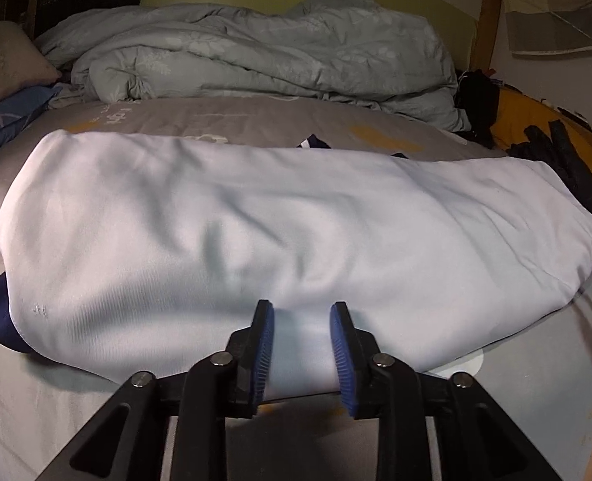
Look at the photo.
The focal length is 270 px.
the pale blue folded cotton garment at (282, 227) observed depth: 0.139 m.
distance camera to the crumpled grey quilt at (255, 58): 0.481 m.
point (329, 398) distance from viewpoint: 0.102 m.
